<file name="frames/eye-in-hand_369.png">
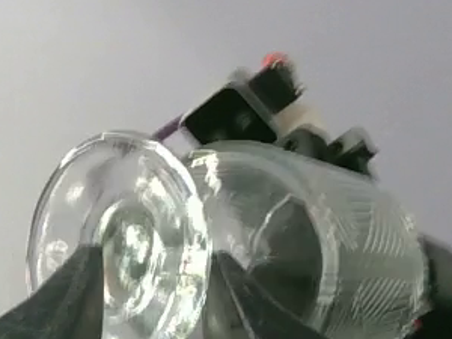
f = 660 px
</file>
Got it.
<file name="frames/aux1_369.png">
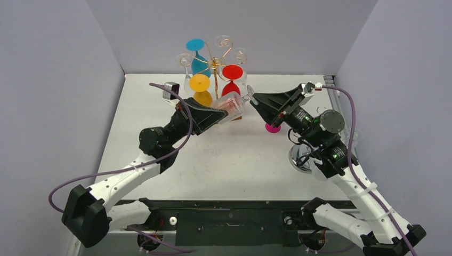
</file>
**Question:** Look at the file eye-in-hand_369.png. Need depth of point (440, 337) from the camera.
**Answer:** I'd say 14.6 inches.

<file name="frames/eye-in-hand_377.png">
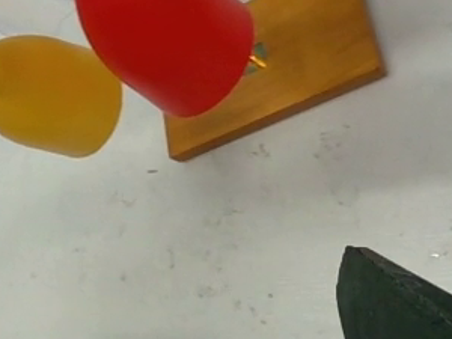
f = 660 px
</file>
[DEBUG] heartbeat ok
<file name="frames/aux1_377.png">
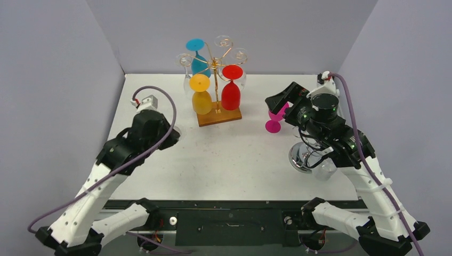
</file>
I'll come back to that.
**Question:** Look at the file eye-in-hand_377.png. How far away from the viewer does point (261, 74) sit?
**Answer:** Approximately 23.2 inches.

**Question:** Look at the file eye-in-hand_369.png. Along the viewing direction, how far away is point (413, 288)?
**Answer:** Roughly 10.7 inches.

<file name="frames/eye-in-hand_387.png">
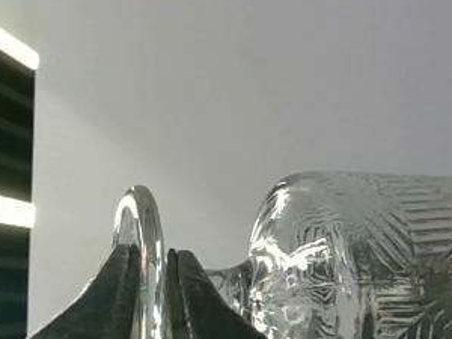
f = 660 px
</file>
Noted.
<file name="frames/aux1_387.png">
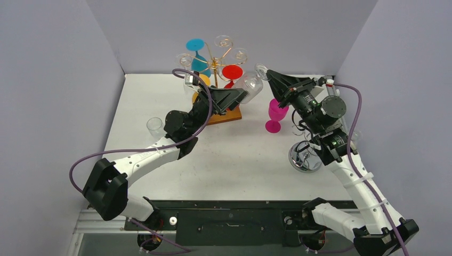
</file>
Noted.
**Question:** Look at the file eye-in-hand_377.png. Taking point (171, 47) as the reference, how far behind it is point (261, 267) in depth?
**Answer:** 8.0 inches more distance.

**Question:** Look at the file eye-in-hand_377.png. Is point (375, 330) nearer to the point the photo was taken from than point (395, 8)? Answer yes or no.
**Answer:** Yes.

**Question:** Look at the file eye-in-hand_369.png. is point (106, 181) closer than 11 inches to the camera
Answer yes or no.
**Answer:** Yes.

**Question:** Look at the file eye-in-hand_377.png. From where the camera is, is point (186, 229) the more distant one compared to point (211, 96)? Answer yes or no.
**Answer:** Yes.

